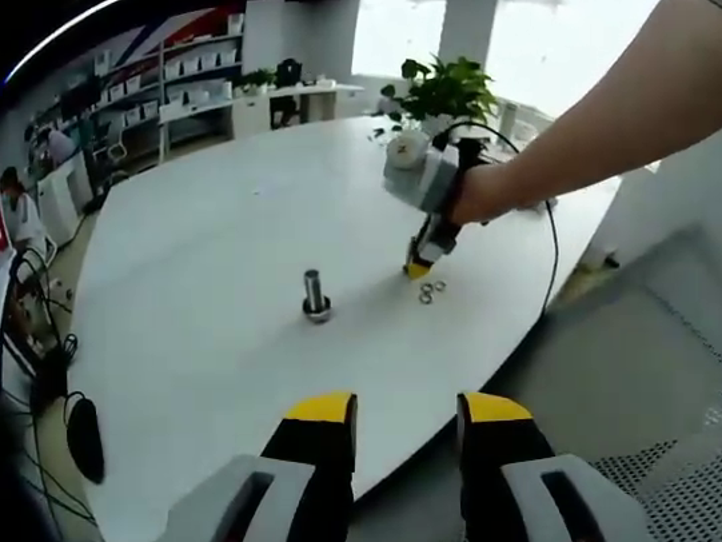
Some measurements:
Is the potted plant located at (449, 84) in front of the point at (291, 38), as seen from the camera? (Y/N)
Y

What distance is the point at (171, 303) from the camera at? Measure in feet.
around 1.2 feet

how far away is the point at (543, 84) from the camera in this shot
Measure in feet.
around 5.9 feet

